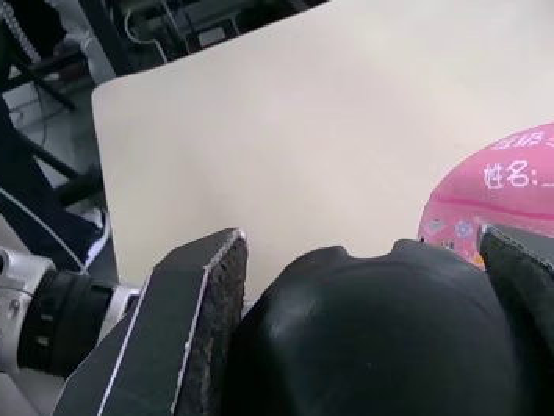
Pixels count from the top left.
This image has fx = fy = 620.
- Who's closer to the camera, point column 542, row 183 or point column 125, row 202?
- Point column 542, row 183
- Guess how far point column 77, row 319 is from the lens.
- 34.2 centimetres
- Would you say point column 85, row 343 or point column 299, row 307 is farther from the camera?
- Point column 85, row 343
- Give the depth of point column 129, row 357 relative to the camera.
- 6.6 centimetres
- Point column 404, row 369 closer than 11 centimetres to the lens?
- Yes
